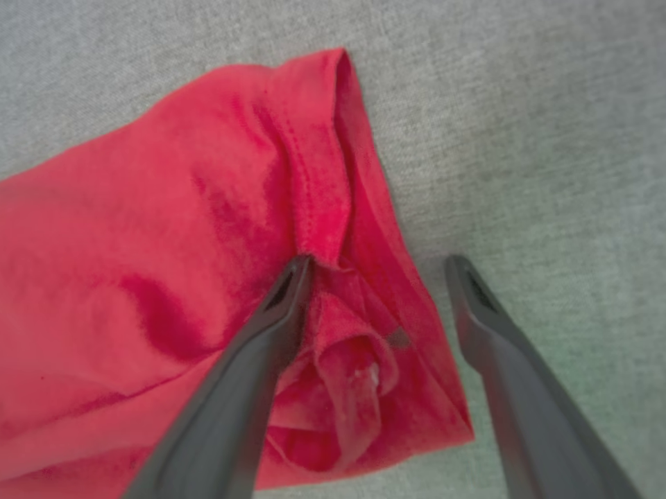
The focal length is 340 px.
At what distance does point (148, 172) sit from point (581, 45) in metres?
0.121

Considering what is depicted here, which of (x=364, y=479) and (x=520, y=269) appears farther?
(x=364, y=479)

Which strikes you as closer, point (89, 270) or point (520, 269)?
point (520, 269)

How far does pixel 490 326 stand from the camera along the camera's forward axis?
73 mm

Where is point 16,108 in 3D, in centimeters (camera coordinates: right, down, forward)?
(-11.9, -5.3, 13.6)

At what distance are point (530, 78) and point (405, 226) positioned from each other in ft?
0.160

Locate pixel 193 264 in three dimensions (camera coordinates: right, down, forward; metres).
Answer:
(-0.040, 0.004, 0.103)

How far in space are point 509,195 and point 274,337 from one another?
0.224ft

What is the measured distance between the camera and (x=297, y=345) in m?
0.091

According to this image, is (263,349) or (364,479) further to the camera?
(364,479)

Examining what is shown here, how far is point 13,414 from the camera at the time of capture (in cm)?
13.7

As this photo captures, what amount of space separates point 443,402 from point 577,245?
5.8cm

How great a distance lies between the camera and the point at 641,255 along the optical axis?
0.076m

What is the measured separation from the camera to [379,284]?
99 mm

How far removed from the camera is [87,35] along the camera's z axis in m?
0.121

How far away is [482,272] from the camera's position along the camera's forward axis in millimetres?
89

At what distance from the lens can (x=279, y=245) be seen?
10.1 cm

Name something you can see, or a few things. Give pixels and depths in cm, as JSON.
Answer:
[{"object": "garment", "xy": [105, 277], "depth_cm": 11.0}]
